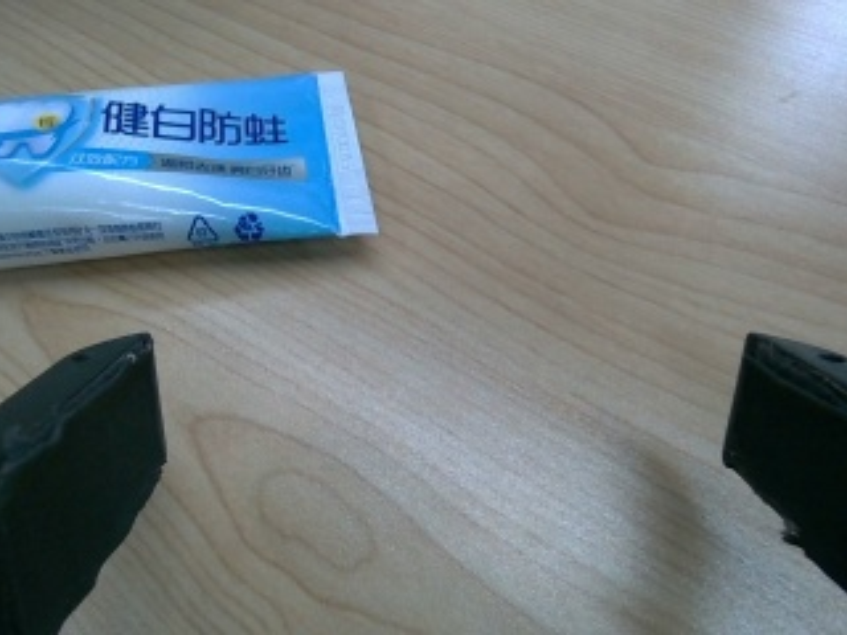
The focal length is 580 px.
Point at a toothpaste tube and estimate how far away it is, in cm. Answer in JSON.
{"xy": [96, 170], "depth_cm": 12.5}
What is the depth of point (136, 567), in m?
0.105
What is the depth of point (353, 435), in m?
0.117
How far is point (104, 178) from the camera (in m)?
0.125
